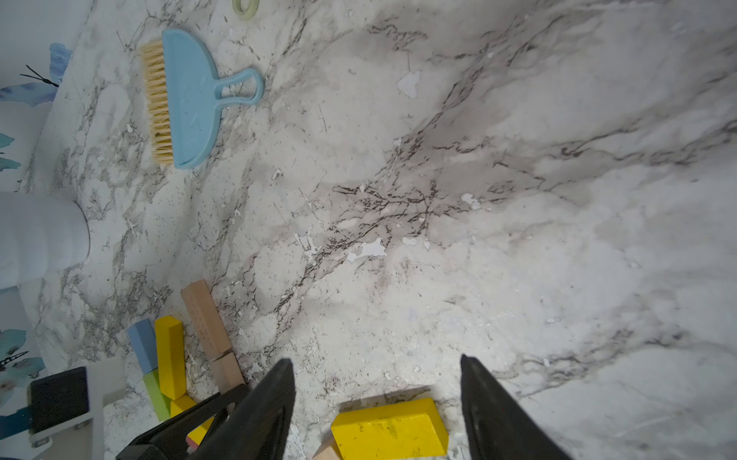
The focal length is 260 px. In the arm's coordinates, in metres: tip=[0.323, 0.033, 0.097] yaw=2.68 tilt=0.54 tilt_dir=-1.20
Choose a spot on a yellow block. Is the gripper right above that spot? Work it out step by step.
Yellow block: at (400, 430)
Going straight down, the gripper lands at: (426, 292)
Error right in the picture ≈ -0.013 m
Error up in the picture ≈ -0.095 m
Picture right, in the arm's axes = (cos(yaw), sin(yaw)) = (cos(2.68), sin(2.68)) = (-0.895, 0.445)
Picture up, in the arm's axes = (-sin(yaw), cos(yaw)) = (-0.445, -0.895)
Move = error right * picture right + error up * picture up = -0.013 * (-0.895, 0.445) + (-0.095) * (-0.445, -0.895) = (0.054, 0.079) m
Target = tip + move = (0.323, 0.033) + (0.054, 0.079) = (0.377, 0.112) m
Length of the move = sqrt(0.054^2 + 0.079^2) = 0.096 m
Lined up (within 0.02 m)? 0.096 >= 0.02, so no
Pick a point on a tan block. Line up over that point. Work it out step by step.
Tan block: at (195, 294)
Going straight down, the gripper lands at: (426, 292)
Error right in the picture ≈ -0.235 m
Error up in the picture ≈ -0.034 m
Picture right, in the arm's axes = (cos(yaw), sin(yaw)) = (cos(2.68), sin(2.68)) = (-0.895, 0.445)
Picture up, in the arm's axes = (-sin(yaw), cos(yaw)) = (-0.445, -0.895)
Move = error right * picture right + error up * picture up = -0.235 * (-0.895, 0.445) + (-0.034) * (-0.445, -0.895) = (0.225, -0.074) m
Target = tip + move = (0.323, 0.033) + (0.225, -0.074) = (0.548, -0.041) m
Length of the move = sqrt(0.225^2 + (-0.074)^2) = 0.237 m
Lined up to begin with (within 0.02 m)? 0.237 >= 0.02, so no
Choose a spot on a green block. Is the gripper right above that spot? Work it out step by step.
Green block: at (162, 403)
Going straight down, the gripper lands at: (426, 292)
Error right in the picture ≈ -0.323 m
Error up in the picture ≈ -0.182 m
Picture right, in the arm's axes = (cos(yaw), sin(yaw)) = (cos(2.68), sin(2.68)) = (-0.895, 0.445)
Picture up, in the arm's axes = (-sin(yaw), cos(yaw)) = (-0.445, -0.895)
Move = error right * picture right + error up * picture up = -0.323 * (-0.895, 0.445) + (-0.182) * (-0.445, -0.895) = (0.370, 0.019) m
Target = tip + move = (0.323, 0.033) + (0.370, 0.019) = (0.693, 0.052) m
Length of the move = sqrt(0.370^2 + 0.019^2) = 0.370 m
Lined up (within 0.02 m)? 0.370 >= 0.02, so no
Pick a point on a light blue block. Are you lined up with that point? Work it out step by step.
Light blue block: at (142, 334)
Going straight down, the gripper lands at: (426, 292)
Error right in the picture ≈ -0.357 m
Error up in the picture ≈ -0.104 m
Picture right, in the arm's axes = (cos(yaw), sin(yaw)) = (cos(2.68), sin(2.68)) = (-0.895, 0.445)
Picture up, in the arm's axes = (-sin(yaw), cos(yaw)) = (-0.445, -0.895)
Move = error right * picture right + error up * picture up = -0.357 * (-0.895, 0.445) + (-0.104) * (-0.445, -0.895) = (0.366, -0.066) m
Target = tip + move = (0.323, 0.033) + (0.366, -0.066) = (0.689, -0.033) m
Length of the move = sqrt(0.366^2 + (-0.066)^2) = 0.372 m
Lined up (within 0.02 m)? 0.372 >= 0.02, so no
